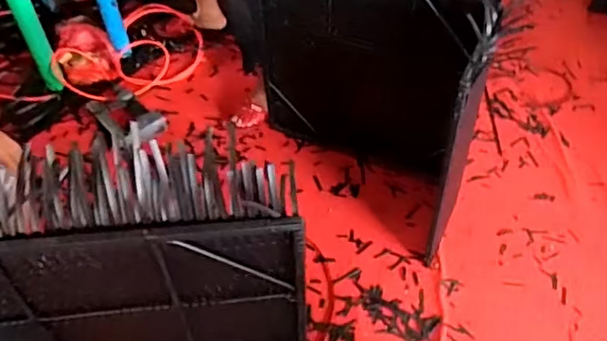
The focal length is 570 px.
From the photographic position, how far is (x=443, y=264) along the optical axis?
1449mm

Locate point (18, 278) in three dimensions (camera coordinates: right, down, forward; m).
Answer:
(-0.405, 0.155, 0.868)

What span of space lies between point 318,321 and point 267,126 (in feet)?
2.23

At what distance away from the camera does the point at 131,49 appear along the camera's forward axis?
6.743 feet

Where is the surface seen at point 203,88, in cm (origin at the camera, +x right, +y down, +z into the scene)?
(-32.9, -27.6, 196.7)

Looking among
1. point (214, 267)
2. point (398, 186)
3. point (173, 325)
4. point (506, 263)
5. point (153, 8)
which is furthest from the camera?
point (153, 8)

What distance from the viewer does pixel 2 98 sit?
1.87 meters

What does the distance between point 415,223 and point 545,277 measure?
1.176 ft

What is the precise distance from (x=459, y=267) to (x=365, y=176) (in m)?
0.39

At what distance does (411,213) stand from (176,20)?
3.776ft

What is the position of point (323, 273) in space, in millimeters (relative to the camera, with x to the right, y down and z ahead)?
(55, 261, 1454)

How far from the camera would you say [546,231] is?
4.924ft

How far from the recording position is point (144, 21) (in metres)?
2.14

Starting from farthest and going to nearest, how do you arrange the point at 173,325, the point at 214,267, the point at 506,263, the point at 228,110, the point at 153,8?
the point at 153,8
the point at 228,110
the point at 506,263
the point at 173,325
the point at 214,267

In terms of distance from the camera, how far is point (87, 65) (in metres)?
1.97

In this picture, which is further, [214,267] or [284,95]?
[284,95]

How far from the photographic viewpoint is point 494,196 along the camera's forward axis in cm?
159.8

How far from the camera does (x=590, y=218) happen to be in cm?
151.2

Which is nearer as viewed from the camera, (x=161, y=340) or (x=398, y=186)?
(x=161, y=340)

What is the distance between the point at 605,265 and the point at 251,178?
1.09 m

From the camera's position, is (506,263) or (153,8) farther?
(153,8)

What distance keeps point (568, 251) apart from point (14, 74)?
6.024ft

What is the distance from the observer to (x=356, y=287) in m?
1.42
